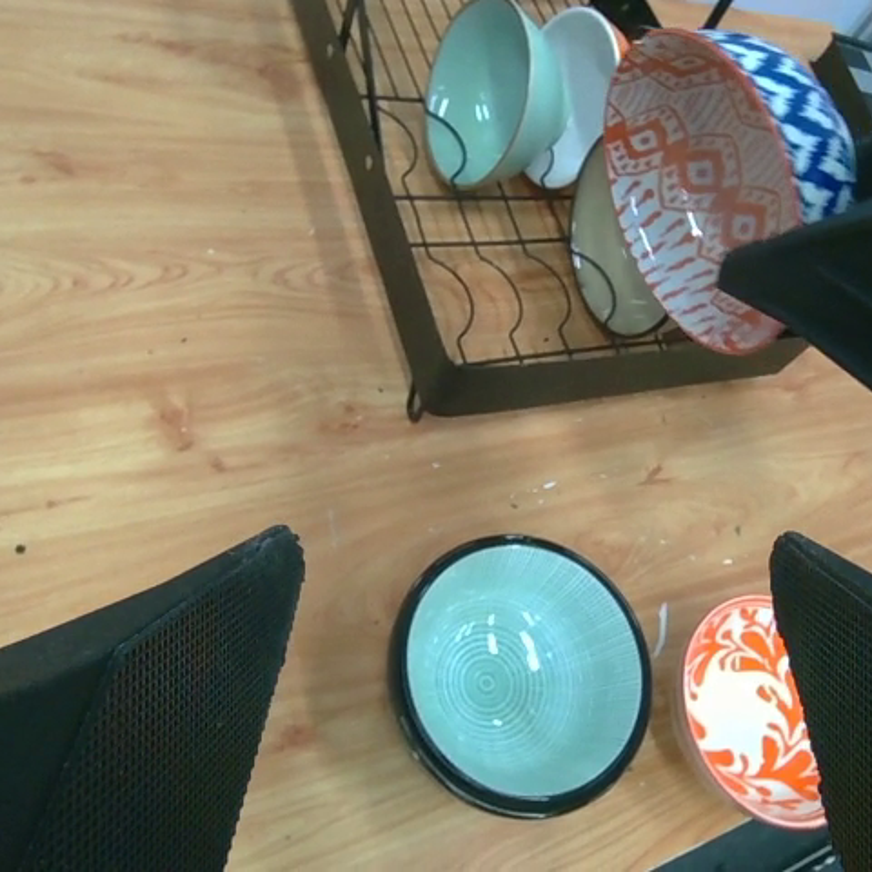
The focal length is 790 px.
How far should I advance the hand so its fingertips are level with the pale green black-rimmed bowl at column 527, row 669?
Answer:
Approximately 7.6 centimeters.
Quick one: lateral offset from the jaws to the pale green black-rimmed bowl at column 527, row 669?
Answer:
Left by 0.5 centimeters.
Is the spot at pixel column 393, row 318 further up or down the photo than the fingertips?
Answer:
Up.
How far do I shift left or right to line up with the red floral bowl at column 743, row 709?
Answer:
Right by 11.4 centimeters.
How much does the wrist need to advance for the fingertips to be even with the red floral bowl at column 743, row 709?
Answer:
Approximately 8.7 centimeters.
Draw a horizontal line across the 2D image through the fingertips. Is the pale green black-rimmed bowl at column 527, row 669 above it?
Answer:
No.
